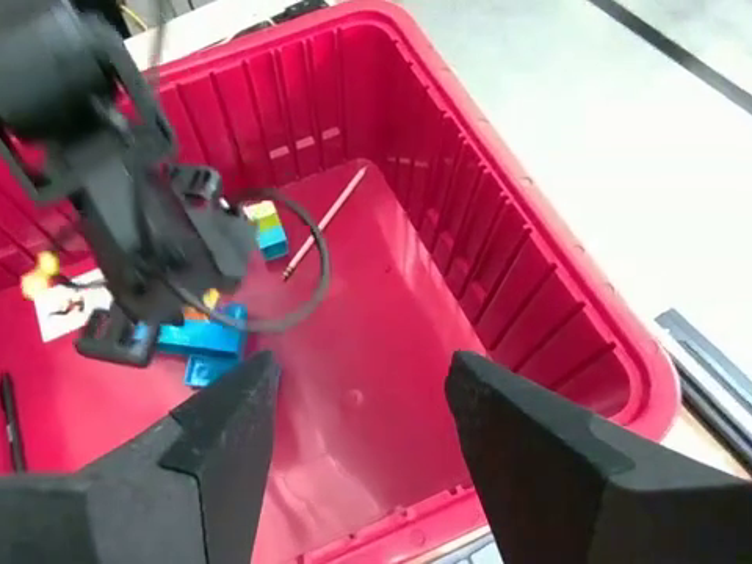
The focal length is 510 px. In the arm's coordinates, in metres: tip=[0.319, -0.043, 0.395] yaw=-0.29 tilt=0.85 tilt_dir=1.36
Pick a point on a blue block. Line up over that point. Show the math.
Blue block: pixel (273, 243)
Spot straight below the gripper: (365, 503)
Error right in the image ≈ -0.087 m
Error up in the image ≈ 0.249 m
Image right, in the arm's axes = (cos(yaw), sin(yaw)) = (cos(-0.29), sin(-0.29)) = (0.958, -0.286)
Image up, in the arm's axes = (-sin(yaw), cos(yaw)) = (0.286, 0.958)
Move = error right × image right + error up × image up = -0.087 × (0.958, -0.286) + 0.249 × (0.286, 0.958) = (-0.012, 0.263) m
New position = tip + move = (0.319, -0.043) + (-0.012, 0.263) = (0.307, 0.220) m
Distance to move = √((-0.012)² + 0.263²) = 0.263 m
Lined up before the move (within 0.02 m)? 0.263 ≥ 0.02, so no
